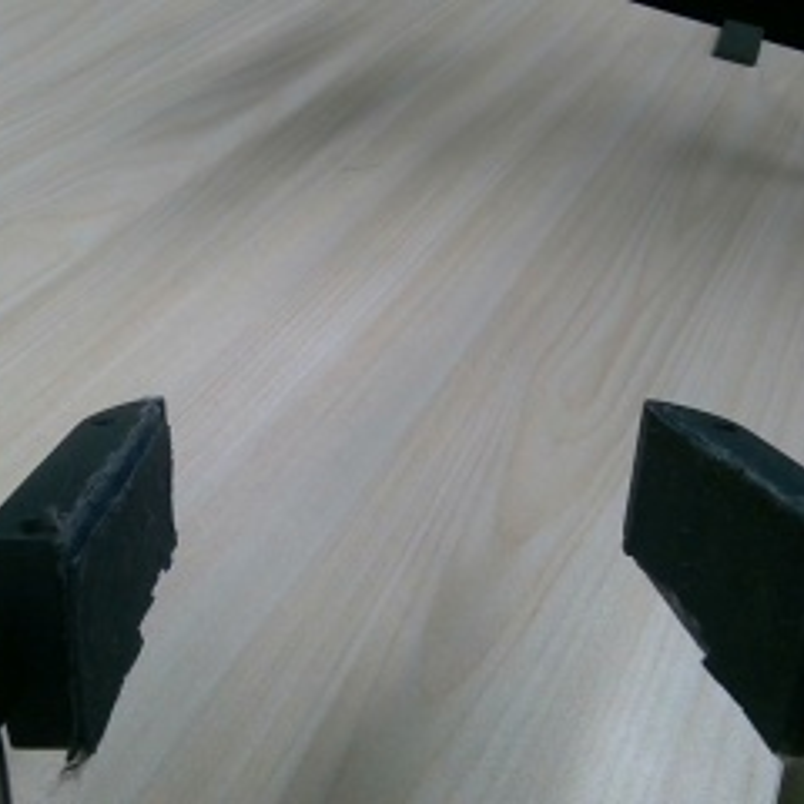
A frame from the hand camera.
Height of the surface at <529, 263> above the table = 0 inches
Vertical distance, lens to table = 6 inches
